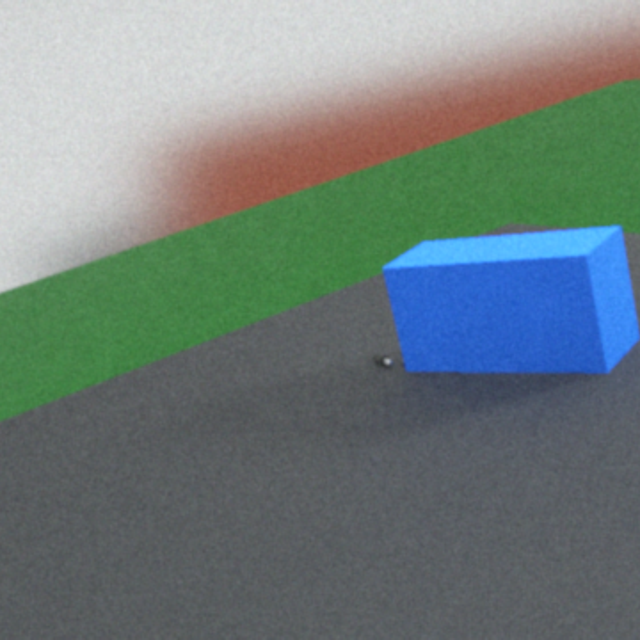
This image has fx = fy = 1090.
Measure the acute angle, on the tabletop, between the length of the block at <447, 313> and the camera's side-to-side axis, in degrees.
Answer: 35°
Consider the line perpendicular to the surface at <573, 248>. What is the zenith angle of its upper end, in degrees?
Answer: 1°
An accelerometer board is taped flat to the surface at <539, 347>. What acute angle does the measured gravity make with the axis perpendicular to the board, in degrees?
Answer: 90°
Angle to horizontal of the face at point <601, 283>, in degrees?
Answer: 90°
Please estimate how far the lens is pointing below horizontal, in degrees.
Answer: 16°
